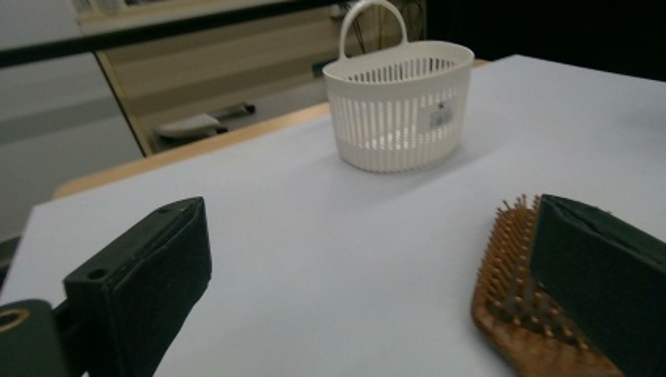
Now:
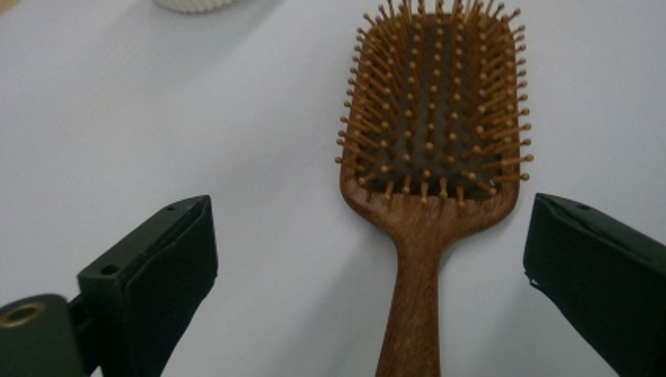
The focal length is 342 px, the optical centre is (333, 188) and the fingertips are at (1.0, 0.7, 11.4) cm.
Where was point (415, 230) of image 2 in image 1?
[537, 360]
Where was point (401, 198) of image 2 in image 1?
[524, 332]
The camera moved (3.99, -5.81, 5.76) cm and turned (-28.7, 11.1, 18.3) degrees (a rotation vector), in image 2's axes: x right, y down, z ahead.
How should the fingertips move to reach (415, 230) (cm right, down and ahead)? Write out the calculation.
Same point in image 1: (537, 360)
Lens distortion: small
Without the rotation = (537, 360) rotated by (28.7, -11.1, -18.3) degrees = (457, 121)
Disparity in y = 121 - 230 = -109 px
Pixels from centre = 121 - 188 = -67 px
Depth = (focal length * move down - pixels from centre * move ahead) / disparity = (342 * (-5.81) - (-67) * 5.76) / (-109) = (-1987.02 - (-385.92)) / (-109) = -1601.1 / (-109) = 14.7 cm
Right of the camera = (x - centre x) * depth / focal length = (415 - 333) * 14.7 / 342 = 3.5 cm
Down from the camera = (y - centre y) * depth / focal length = (230 - 188) * 14.7 / 342 = 1.8 cm
From the fingertips = (right, down, depth) - fingertips = (3.5, 1.8, 14.7) - (1.0, 0.7, 11.4) = (2.5, 1.1, 3.3) cm
If I closed now, would that point be between the fingertips? no
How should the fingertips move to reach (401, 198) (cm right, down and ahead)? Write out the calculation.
Same point in image 1: (524, 332)
Lens distortion: small
Without the rotation = (524, 332) rotated by (28.7, -11.1, -18.3) degrees = (445, 102)
Disparity in y = 102 - 198 = -96 px
Pixels from centre = 102 - 188 = -86 px
Depth = (focal length * move down - pixels from centre * move ahead) / disparity = (342 * (-5.81) - (-86) * 5.76) / (-96) = (-1987.02 - (-495.36)) / (-96) = -1491.66 / (-96) = 15.5 cm
Right of the camera = (x - centre x) * depth / focal length = (401 - 333) * 15.5 / 342 = 3.1 cm
Down from the camera = (y - centre y) * depth / focal length = (198 - 188) * 15.5 / 342 = 0.5 cm
From the fingertips = (right, down, depth) - fingertips = (3.1, 0.5, 15.5) - (1.0, 0.7, 11.4) = (2.1, -0.2, 4.1) cm
If I closed now, would that point be between the fingertips? no
